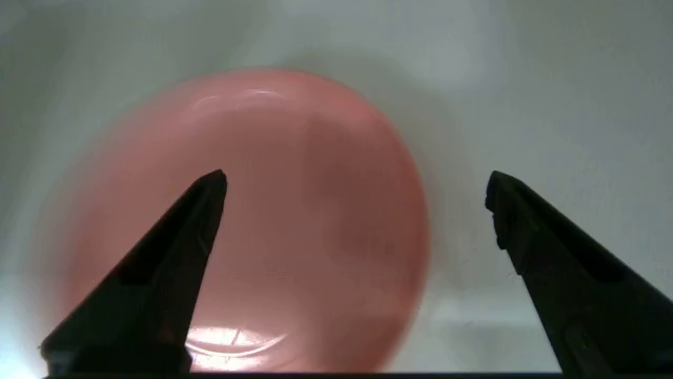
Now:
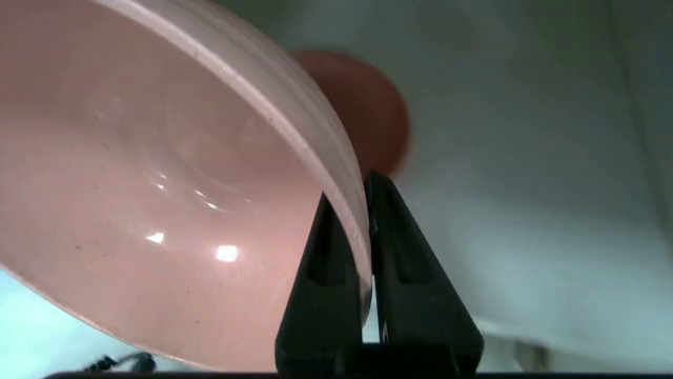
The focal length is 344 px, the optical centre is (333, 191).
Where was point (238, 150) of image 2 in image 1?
out of view
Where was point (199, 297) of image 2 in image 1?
out of view
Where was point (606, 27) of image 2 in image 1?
out of view
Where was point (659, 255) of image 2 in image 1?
out of view
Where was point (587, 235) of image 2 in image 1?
out of view
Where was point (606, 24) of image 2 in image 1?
out of view
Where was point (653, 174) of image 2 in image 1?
out of view
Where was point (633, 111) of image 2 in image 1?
out of view
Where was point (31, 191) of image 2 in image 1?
out of view
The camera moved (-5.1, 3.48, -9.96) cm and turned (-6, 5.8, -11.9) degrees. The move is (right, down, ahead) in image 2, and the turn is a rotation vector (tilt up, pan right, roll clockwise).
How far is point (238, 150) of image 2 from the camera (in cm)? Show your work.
In image 1: out of view, so can't triangulate
Depth ≈ 14.1 cm
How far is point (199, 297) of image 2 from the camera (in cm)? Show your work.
In image 1: out of view, so can't triangulate
Depth ≈ 14.9 cm
